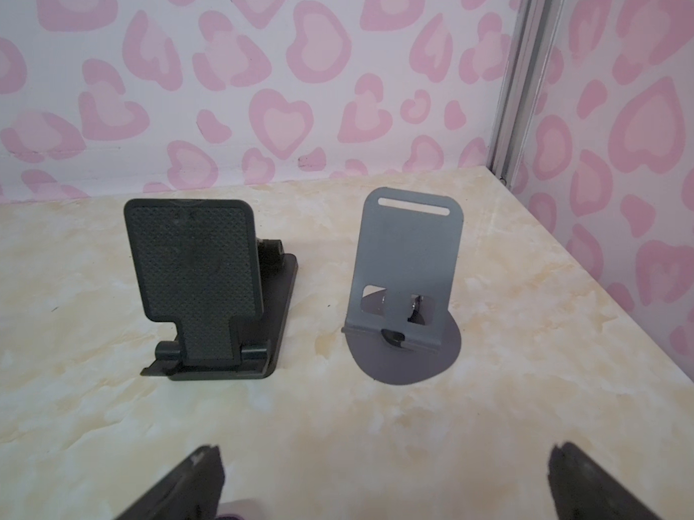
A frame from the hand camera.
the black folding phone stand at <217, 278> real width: 10.4 cm
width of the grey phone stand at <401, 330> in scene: 5.8 cm
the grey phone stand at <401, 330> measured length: 11.7 cm
